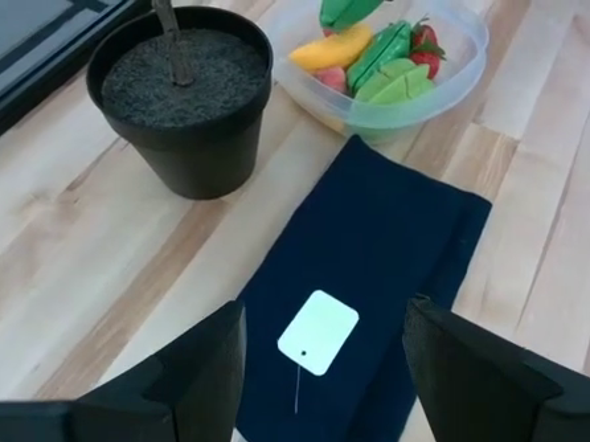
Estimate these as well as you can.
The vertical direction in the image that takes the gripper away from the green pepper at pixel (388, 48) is down.
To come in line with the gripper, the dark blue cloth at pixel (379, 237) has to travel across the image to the left.
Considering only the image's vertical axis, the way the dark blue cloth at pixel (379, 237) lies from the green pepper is down.
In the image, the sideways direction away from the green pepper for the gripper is left.
